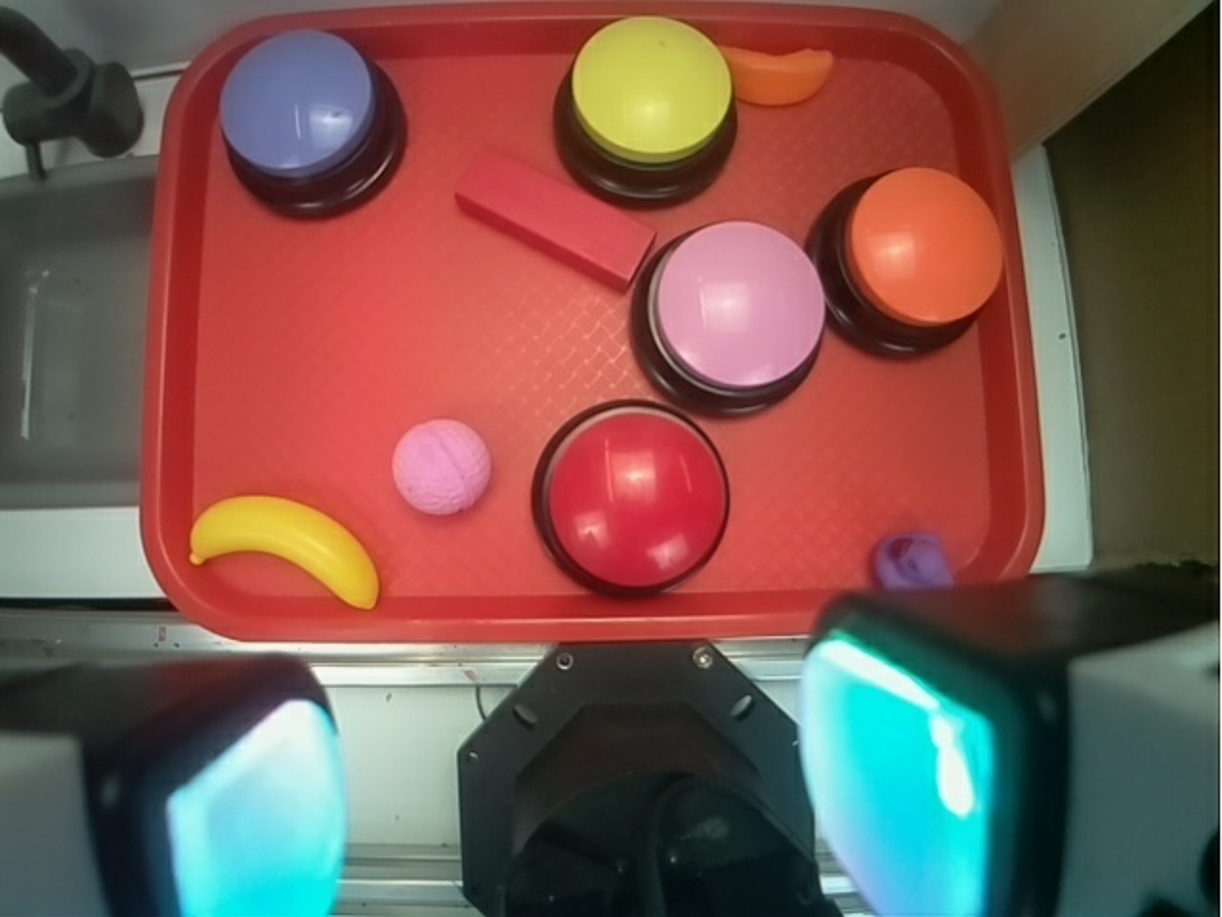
(1) Locate the red button at x=631, y=495 first; is the red tray at x=306, y=362 on its left or right side in the image?
Solution: Left
(2) Based on the photo, is the red button at x=631, y=495 too wide to grip with fingers that open to 14 centimetres?
Solution: No
